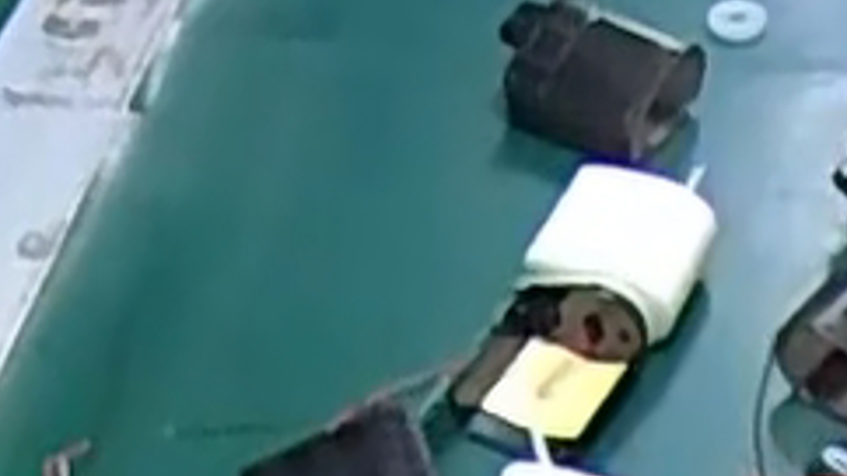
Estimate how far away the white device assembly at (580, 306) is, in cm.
47.7
